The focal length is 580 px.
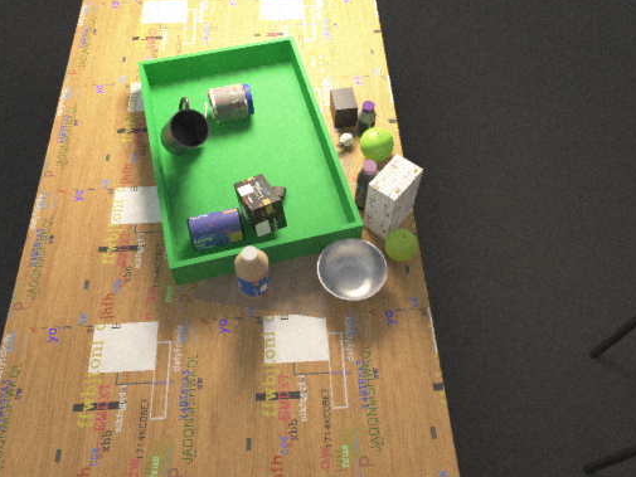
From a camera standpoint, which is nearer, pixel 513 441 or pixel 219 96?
pixel 219 96

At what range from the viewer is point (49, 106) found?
8.202ft

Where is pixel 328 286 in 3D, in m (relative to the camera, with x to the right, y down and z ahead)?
(0.020, 0.098, 1.179)

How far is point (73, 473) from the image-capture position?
1009 millimetres

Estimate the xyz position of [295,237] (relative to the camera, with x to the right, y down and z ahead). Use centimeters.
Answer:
(-4.6, -0.3, 117.2)

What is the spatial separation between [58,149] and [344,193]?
0.70 meters

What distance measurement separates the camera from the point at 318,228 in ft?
4.16

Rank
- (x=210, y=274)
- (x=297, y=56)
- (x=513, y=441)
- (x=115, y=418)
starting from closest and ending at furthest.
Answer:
(x=115, y=418), (x=210, y=274), (x=297, y=56), (x=513, y=441)

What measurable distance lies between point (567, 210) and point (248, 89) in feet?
4.83

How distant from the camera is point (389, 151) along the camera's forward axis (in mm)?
1328

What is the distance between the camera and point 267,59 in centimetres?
151.2

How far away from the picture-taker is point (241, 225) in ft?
3.91

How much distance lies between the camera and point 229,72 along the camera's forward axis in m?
1.51

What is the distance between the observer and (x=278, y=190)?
1.30m

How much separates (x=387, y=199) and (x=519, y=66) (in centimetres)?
187.7

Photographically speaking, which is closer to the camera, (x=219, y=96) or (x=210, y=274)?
(x=210, y=274)

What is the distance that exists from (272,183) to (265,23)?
1.846 ft
